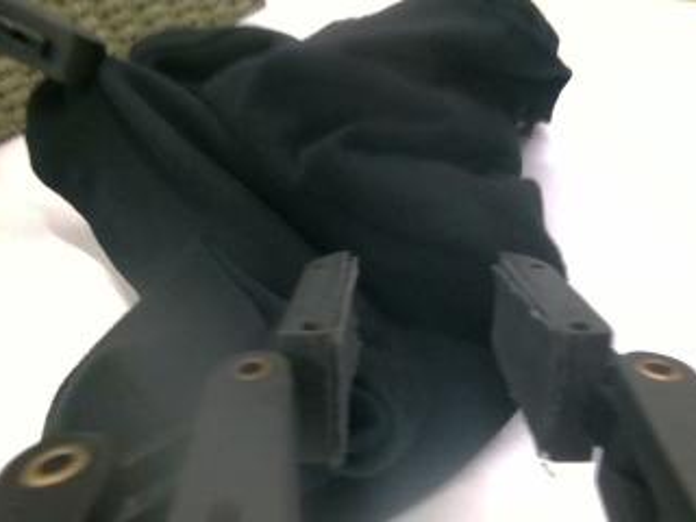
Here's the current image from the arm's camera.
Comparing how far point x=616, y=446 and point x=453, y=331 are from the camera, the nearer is point x=616, y=446.
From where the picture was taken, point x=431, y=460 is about 5.6 inches away.
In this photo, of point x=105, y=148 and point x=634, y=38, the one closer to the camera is point x=105, y=148.
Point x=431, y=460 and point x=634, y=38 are 12.3 inches apart.
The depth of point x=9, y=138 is 13.8 inches.
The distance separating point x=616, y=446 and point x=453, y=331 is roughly 3.5 inches.
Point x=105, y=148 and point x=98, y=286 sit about 2.8 inches from each other.
